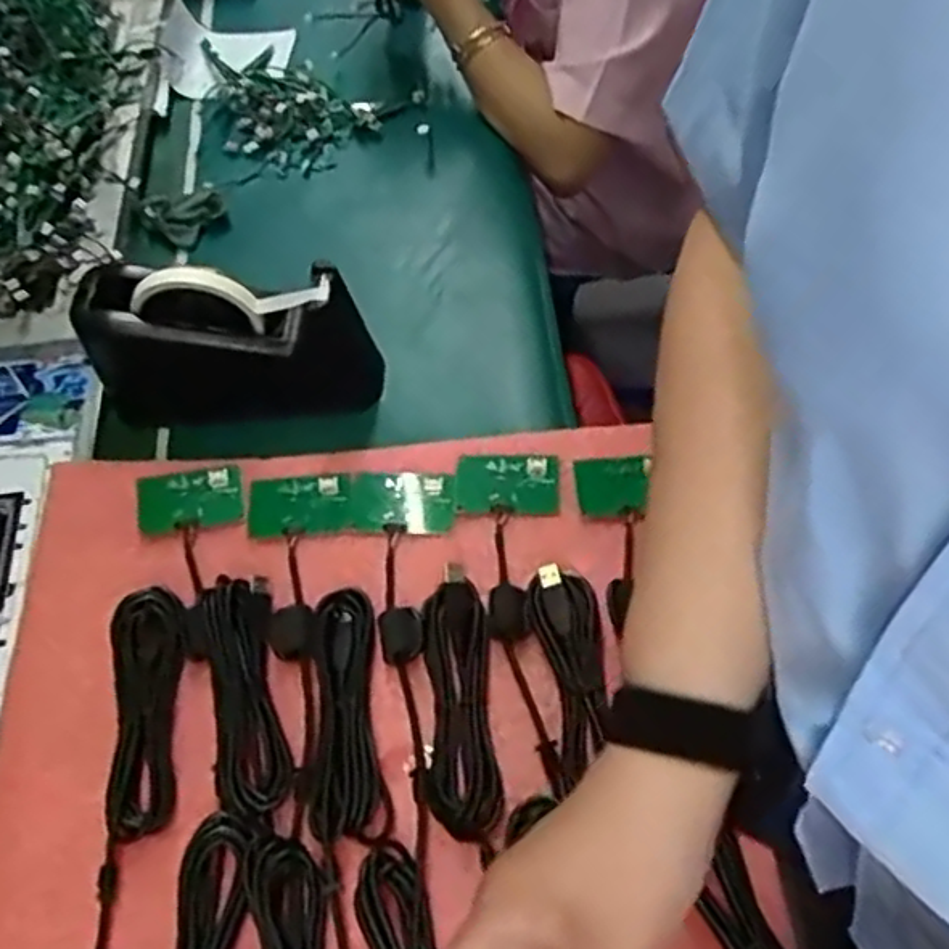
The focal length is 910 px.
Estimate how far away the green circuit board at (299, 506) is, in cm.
62.2
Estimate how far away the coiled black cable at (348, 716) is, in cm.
53.4
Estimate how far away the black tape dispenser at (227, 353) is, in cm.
65.7
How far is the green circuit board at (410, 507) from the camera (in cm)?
61.2
